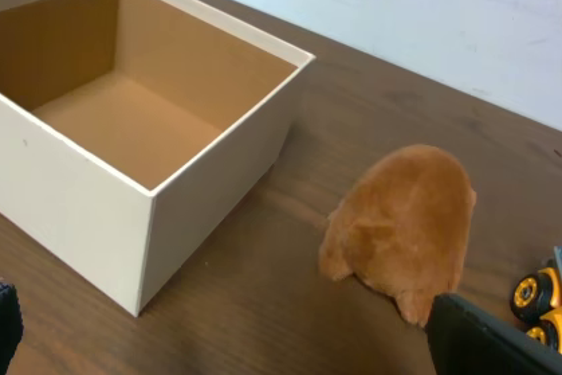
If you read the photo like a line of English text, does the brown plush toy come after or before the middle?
after
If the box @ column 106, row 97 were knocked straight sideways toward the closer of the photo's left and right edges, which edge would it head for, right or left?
left
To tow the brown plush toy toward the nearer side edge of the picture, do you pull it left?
no
